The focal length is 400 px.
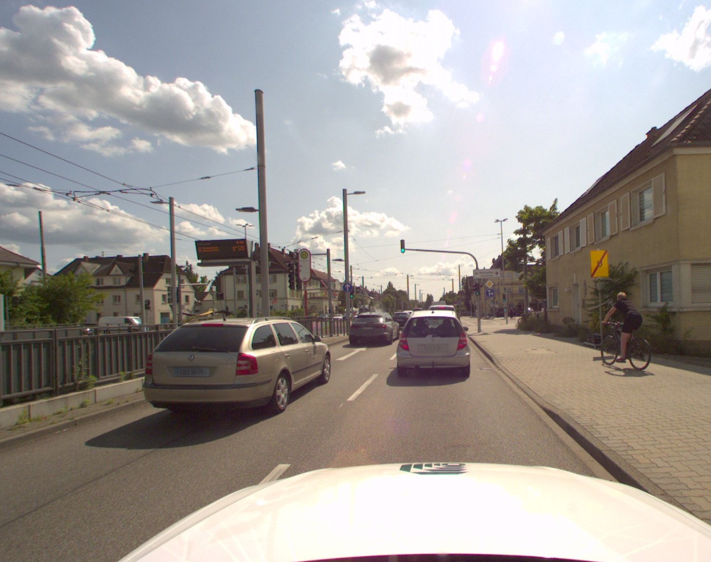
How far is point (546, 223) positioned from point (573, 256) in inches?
292

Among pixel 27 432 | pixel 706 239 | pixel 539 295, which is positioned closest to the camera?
pixel 27 432

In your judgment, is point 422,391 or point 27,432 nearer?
point 27,432

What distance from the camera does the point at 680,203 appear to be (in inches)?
420

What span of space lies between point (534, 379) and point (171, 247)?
24.8 m

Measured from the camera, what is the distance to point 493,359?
1129 cm

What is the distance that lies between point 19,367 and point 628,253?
16.5m

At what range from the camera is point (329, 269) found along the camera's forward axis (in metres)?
21.4

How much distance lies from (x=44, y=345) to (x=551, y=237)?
22782mm

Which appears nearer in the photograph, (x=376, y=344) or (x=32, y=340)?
(x=32, y=340)

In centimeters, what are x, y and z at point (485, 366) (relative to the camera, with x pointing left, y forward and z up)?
(-365, 1058, -234)

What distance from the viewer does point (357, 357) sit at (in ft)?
44.2

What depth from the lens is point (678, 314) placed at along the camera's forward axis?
10.5 m

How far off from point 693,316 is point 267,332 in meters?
12.0

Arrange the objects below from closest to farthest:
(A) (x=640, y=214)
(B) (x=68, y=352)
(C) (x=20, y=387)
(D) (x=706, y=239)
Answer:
(C) (x=20, y=387) → (B) (x=68, y=352) → (D) (x=706, y=239) → (A) (x=640, y=214)

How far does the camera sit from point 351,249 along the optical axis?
30985 mm

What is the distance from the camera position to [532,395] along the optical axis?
259 inches

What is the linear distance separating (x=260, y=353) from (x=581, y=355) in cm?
913

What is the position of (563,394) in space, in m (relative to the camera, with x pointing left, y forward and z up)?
(-3.61, 6.32, -1.94)

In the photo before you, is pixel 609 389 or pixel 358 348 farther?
pixel 358 348

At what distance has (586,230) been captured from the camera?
1722cm

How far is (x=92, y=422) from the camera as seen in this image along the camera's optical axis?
20.5ft

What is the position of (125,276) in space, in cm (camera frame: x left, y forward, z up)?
(3867, 7833, 34)
